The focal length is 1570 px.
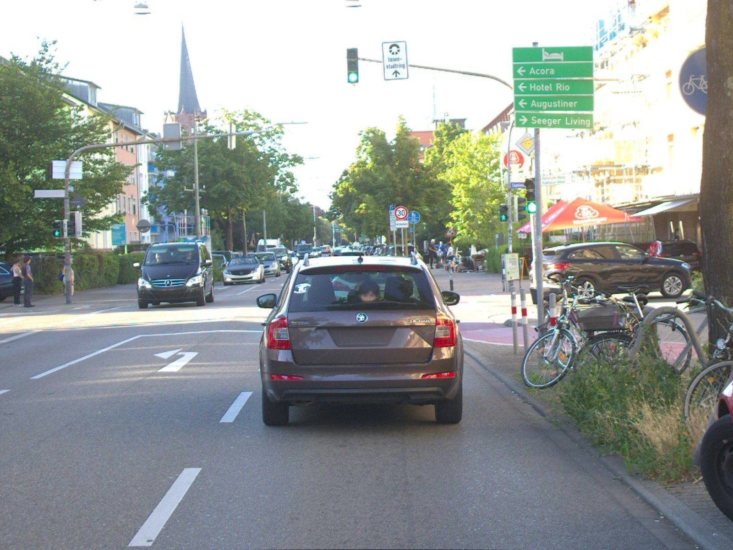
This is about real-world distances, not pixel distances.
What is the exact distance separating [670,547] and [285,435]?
5.39 metres

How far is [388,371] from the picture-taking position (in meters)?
12.2

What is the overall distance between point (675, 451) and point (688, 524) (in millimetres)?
1719

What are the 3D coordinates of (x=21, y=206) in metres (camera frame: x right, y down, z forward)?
(-12.99, -2.56, 59.16)

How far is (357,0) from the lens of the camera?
44.5 m

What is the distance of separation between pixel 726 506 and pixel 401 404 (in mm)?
4347

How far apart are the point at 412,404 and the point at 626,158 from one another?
63272 mm

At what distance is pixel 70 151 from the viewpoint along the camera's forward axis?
5990 cm

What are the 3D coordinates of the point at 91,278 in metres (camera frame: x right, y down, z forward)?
(-11.63, 0.15, 66.54)

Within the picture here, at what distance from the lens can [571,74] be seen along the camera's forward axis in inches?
756

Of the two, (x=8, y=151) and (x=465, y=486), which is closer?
(x=465, y=486)

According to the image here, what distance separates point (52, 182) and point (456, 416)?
50.8 meters

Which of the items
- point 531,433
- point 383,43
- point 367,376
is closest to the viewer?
point 367,376

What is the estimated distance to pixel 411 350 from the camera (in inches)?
487

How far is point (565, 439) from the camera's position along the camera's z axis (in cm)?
1263

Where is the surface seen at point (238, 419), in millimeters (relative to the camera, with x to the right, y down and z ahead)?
(-1155, 1294, 14160)

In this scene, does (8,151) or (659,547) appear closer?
(659,547)

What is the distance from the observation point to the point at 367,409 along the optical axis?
41.0 ft

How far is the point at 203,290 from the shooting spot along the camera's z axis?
44502 mm

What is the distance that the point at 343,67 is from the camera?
120 feet

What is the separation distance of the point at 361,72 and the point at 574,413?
2423 cm

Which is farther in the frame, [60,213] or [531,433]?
[60,213]

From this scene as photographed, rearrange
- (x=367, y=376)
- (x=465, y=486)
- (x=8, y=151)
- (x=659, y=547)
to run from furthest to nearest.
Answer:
(x=8, y=151) > (x=367, y=376) > (x=465, y=486) > (x=659, y=547)
